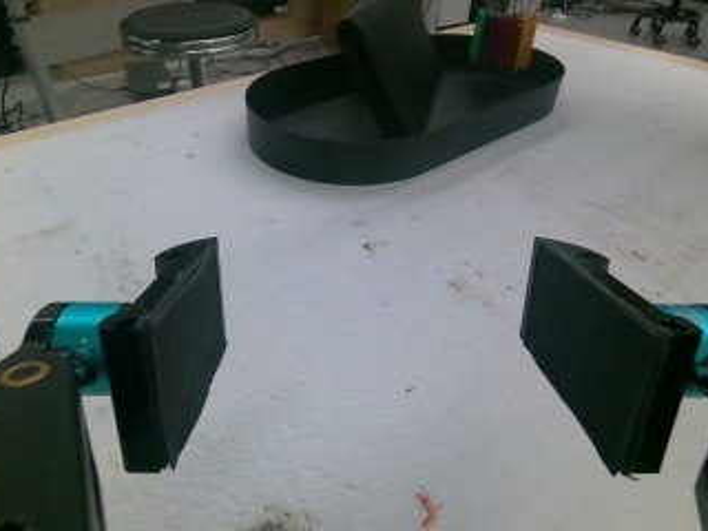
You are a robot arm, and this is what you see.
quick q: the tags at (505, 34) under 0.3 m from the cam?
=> No
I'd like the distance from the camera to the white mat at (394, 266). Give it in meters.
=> 0.248 m
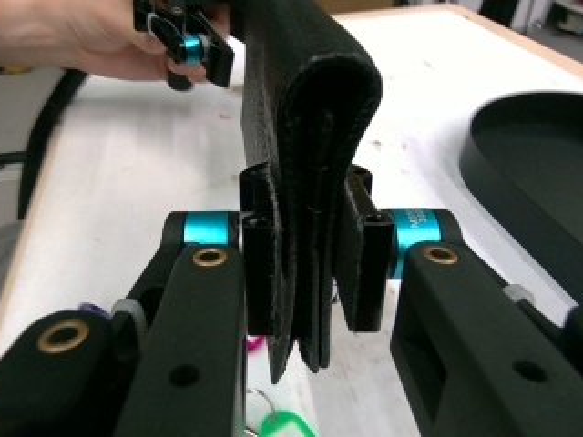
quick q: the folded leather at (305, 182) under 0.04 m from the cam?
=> No
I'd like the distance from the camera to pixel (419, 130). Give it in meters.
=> 0.338 m
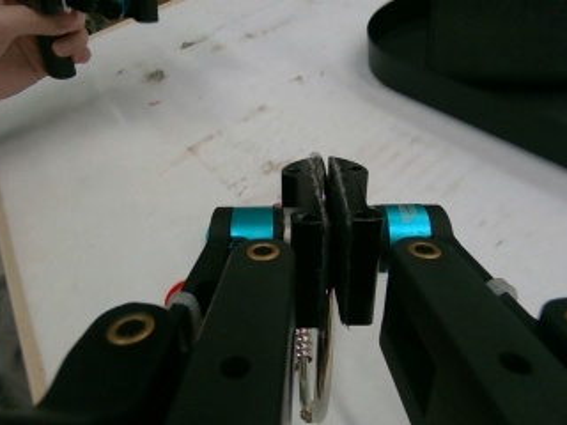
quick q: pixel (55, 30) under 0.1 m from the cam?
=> No
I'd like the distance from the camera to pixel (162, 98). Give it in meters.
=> 0.367 m
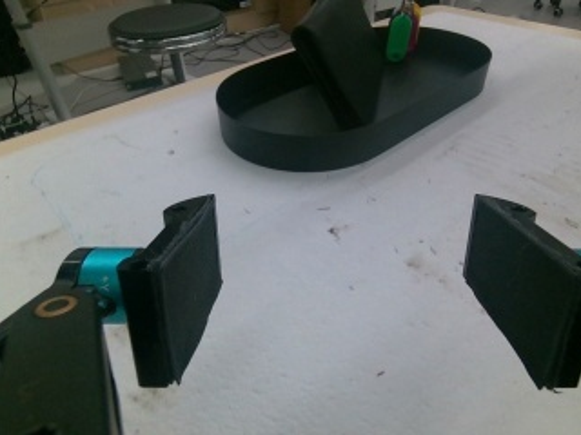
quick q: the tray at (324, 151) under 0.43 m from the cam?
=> Yes
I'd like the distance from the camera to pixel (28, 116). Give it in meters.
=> 1.700 m
